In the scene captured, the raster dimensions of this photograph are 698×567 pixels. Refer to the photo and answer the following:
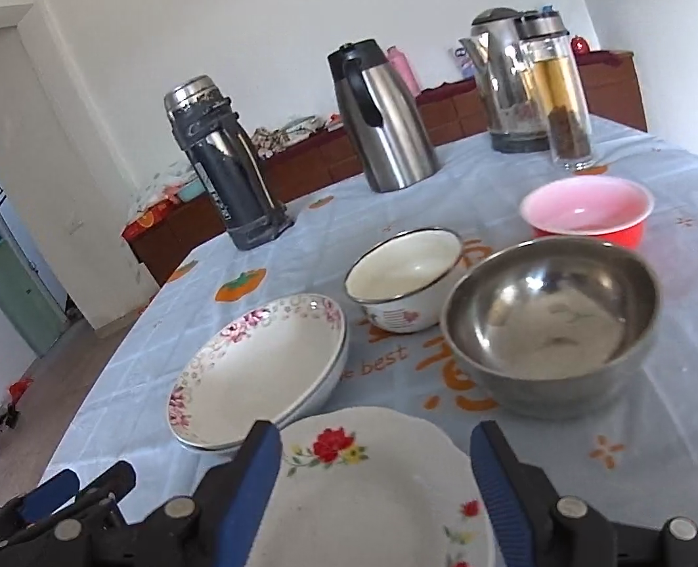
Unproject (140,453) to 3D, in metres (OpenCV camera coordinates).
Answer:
(-0.214, 0.165, 0.341)

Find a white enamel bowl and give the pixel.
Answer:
(406, 279)

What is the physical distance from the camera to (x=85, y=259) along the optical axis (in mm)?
3340

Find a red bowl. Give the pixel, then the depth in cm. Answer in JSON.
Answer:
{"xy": [587, 210], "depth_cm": 31.8}

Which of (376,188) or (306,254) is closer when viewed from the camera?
(306,254)

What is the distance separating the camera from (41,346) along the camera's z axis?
4697 mm

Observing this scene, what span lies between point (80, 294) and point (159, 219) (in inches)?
71.84

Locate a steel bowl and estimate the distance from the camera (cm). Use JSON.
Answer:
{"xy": [554, 325], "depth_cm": 22.2}

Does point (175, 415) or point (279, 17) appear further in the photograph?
point (279, 17)

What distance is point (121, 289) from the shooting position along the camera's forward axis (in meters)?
3.464

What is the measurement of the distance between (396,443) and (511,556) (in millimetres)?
149

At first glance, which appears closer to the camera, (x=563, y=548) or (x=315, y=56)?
(x=563, y=548)

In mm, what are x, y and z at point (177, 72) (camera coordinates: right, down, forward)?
(-1257, -1572, 2470)

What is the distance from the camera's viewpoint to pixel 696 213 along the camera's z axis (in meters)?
0.286

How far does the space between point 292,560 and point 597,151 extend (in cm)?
61.9

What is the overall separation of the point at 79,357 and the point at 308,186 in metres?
3.277

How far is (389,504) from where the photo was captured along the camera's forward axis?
7.73 inches

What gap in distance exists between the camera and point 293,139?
8.145 feet

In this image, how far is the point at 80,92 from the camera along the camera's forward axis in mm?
2515

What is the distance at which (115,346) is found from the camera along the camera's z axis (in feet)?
10.741
